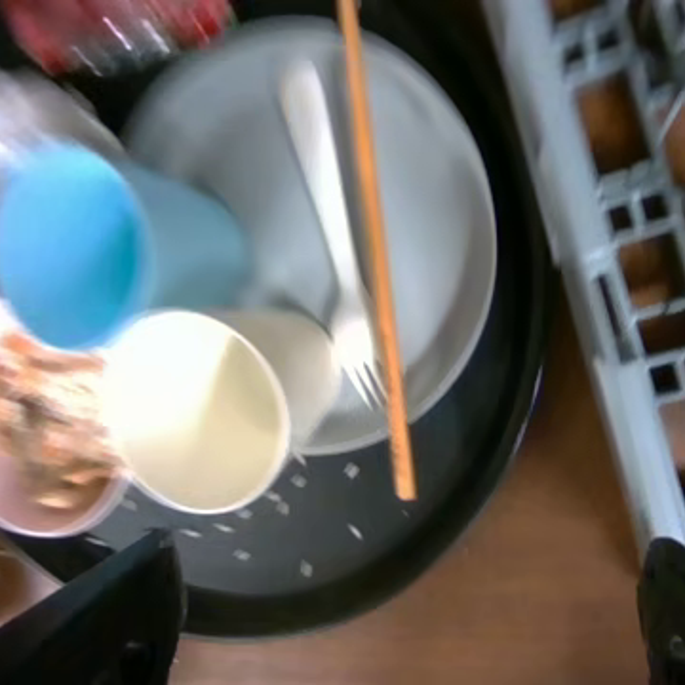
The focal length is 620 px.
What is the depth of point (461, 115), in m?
0.26
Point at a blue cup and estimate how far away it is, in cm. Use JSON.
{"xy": [117, 246], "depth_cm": 25.7}
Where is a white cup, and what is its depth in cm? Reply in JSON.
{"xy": [219, 383], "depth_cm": 24.9}
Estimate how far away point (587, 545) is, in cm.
28.4
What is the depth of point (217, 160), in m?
0.30
